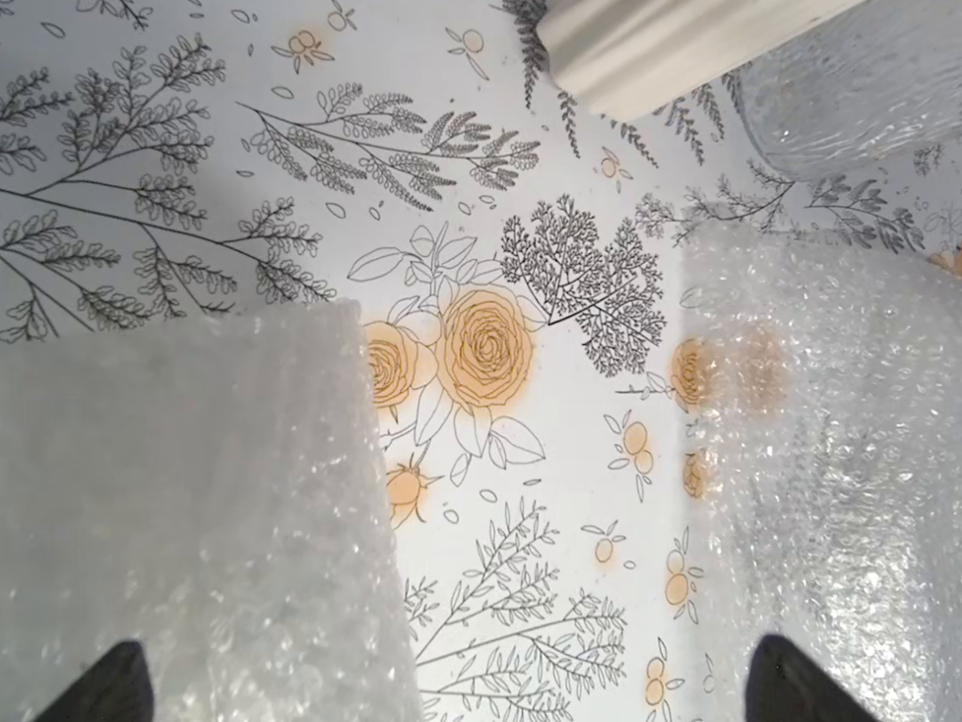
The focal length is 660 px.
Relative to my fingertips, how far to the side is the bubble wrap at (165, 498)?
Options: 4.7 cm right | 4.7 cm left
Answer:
4.7 cm left
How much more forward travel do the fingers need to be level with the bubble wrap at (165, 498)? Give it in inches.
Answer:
0.9 in
